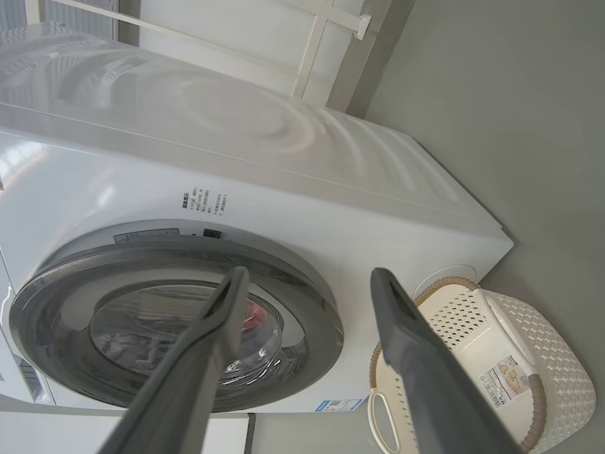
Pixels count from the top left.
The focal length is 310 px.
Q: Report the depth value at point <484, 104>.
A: 24.1 inches
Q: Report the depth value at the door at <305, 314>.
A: 17.7 inches
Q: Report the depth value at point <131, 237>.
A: 13.9 inches
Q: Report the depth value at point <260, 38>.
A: 39.8 inches
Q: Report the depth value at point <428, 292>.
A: 18.9 inches
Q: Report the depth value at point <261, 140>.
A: 18.0 inches
